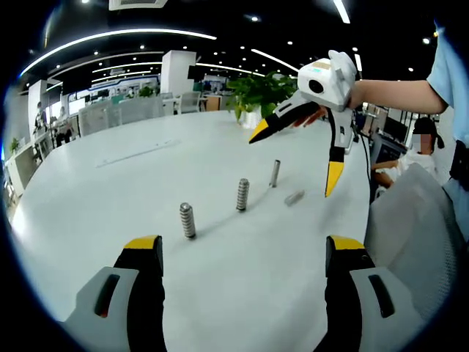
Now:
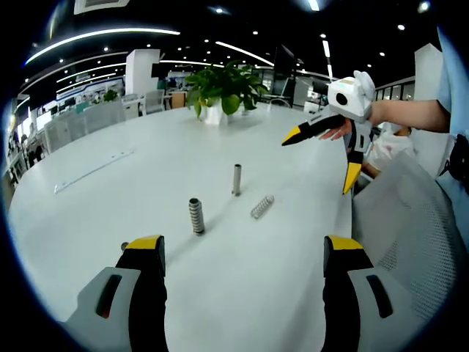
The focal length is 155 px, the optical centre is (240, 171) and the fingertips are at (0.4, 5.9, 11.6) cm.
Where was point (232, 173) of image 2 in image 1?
[272, 167]
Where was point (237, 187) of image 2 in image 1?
[275, 180]
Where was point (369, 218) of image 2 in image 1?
[383, 222]
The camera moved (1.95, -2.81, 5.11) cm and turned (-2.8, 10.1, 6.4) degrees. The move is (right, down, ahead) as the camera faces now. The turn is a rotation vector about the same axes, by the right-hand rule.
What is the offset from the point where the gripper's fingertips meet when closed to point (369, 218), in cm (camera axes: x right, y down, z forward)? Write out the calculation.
Same point in image 1: (383, 222)
Lens distortion: too large to triangulate
Depth ≈ 19.4 cm
Right of the camera ≈ 22.9 cm
Down from the camera ≈ 8.3 cm
Offset = (right, down, depth) - fingertips = (22.9, 8.3, 19.4) - (0.4, 5.9, 11.6) = (22.5, 2.4, 7.8) cm
Would closing now pinch that exact spot? no
